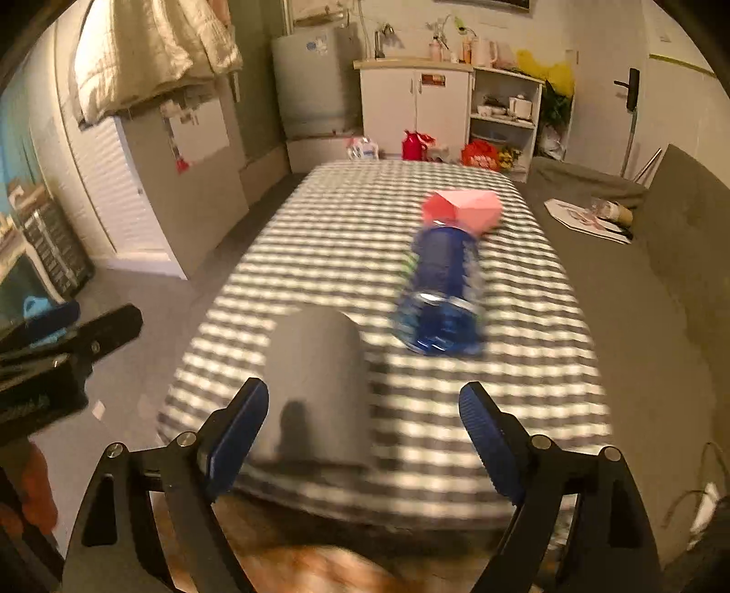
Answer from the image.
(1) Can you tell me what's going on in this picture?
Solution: A gripper with open jaws faces a table with a checked cloth, holding a few objects, in a room with a sofa on one side and white cabinets at the back.
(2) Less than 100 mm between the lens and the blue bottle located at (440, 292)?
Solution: Nope.
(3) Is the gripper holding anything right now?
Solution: No, its jaws are open and nothing is between them.
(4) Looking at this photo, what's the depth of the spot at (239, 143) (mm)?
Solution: Approximately 1323 mm.
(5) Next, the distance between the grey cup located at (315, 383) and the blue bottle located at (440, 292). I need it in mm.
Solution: 98 mm
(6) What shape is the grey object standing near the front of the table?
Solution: It looks roughly cylindrical, with a rounded top and a flatter bottom.
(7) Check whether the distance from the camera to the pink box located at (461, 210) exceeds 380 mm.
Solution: Nope.
